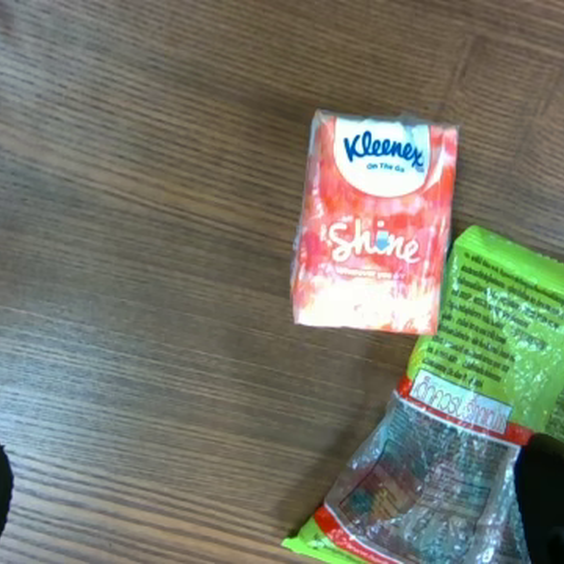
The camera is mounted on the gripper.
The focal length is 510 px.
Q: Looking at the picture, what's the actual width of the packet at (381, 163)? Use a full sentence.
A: Side to side, the width of the packet at (381, 163) is about 5.1 centimeters.
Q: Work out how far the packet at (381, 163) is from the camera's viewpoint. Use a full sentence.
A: In this image, the depth of the packet at (381, 163) is roughly 17.0 centimeters.
